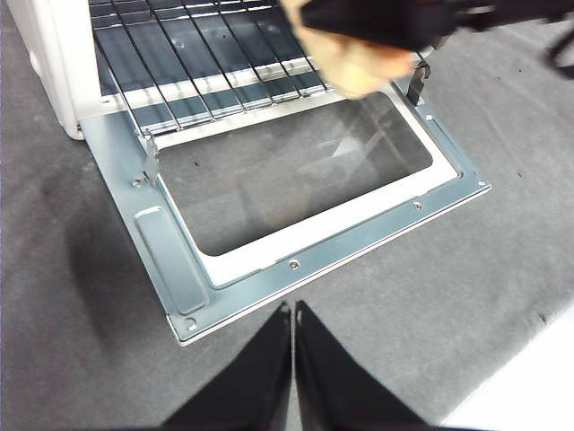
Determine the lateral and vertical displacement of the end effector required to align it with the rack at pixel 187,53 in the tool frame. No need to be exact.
In the gripper frame, pointing the fingers straight at the rack at pixel 187,53 calls for a shift of 90 mm left and 79 mm up.
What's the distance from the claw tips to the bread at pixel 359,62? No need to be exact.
About 165 mm straight-line.
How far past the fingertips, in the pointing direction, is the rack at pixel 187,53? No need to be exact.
260 mm forward.
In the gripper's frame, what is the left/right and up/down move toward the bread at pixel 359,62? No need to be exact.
The gripper should go 39 mm right and 72 mm up.
